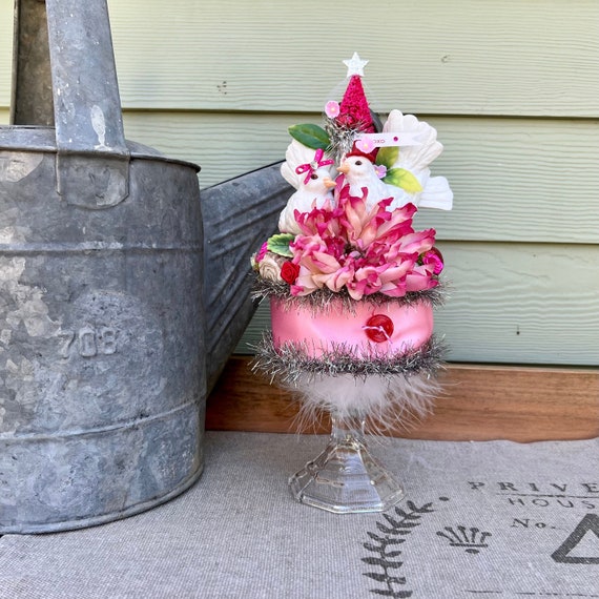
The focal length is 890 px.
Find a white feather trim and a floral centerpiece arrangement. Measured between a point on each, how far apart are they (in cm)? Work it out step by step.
White feather trim: pixel (367, 398), depth ~ 54.3 cm
Floral centerpiece arrangement: pixel (353, 285), depth ~ 50.5 cm
Difference across the image ~ 6.9 cm
Depth difference = 54.3 - 50.5 = 3.8 cm
Straight-line distance = sqrt(difference across the image**2 + depth difference**2) = sqrt(6.9**2 + 3.8**2) = 7.9 cm
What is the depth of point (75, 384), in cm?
51.9
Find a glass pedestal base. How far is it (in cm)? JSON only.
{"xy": [346, 475], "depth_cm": 57.2}
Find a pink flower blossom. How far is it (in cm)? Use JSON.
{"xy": [360, 248], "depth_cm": 51.8}
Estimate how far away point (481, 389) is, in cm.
68.4
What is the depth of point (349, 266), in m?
0.508
